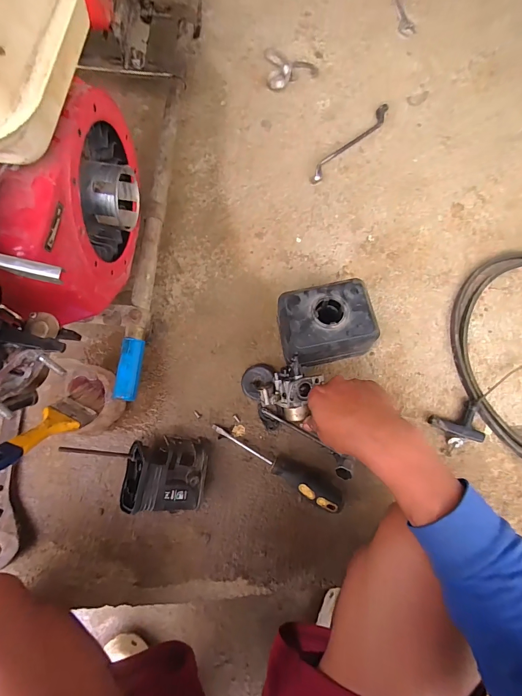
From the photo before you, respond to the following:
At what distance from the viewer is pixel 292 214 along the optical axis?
57.3 cm

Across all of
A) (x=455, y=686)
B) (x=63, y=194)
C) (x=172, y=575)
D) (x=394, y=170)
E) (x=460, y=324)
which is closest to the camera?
(x=63, y=194)

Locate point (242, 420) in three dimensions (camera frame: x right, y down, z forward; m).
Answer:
(-0.027, 0.107, 0.494)

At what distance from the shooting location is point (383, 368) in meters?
0.523

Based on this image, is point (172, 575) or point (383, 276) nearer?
point (172, 575)

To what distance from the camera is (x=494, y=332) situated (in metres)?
0.545

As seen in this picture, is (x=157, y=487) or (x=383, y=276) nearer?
(x=157, y=487)

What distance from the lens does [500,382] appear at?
523 millimetres

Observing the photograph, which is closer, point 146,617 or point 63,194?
point 63,194

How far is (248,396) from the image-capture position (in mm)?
503

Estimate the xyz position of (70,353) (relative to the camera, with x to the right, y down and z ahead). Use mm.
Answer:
(-281, 8, 497)

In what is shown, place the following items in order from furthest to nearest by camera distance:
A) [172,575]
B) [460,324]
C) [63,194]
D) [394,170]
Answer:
[394,170] > [460,324] > [172,575] > [63,194]

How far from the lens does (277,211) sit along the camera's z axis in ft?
1.883

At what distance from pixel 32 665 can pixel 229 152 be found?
2.391 ft

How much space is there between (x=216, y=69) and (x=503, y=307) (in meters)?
0.673

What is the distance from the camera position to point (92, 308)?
1.171 feet

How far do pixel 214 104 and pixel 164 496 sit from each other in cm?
66.1

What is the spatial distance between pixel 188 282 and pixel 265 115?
0.359 m

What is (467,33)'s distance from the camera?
2.294 ft

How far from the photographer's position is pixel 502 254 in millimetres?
570

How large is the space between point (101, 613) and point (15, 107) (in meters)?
0.783

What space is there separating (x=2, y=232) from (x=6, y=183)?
3.7cm

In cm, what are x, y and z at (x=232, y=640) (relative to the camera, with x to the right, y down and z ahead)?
(-5.4, 54.9, 63.3)
